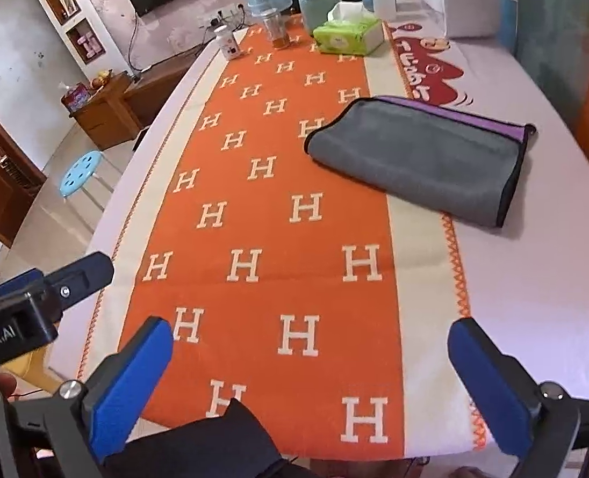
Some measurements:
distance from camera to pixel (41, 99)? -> 2520 mm
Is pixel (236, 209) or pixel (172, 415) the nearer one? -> Pixel (172, 415)
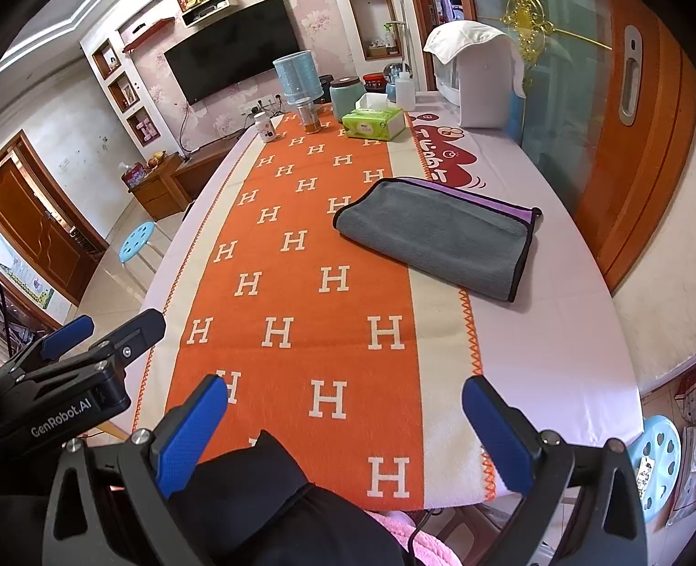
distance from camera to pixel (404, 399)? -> 286 mm
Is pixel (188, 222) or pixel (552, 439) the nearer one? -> Pixel (552, 439)
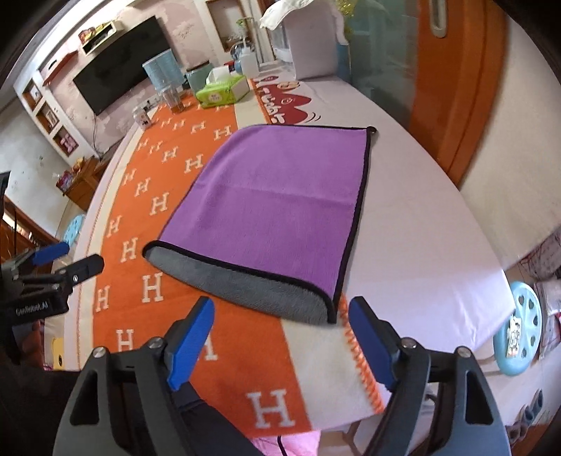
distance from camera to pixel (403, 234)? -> 242 mm
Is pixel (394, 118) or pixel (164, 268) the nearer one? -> Pixel (164, 268)
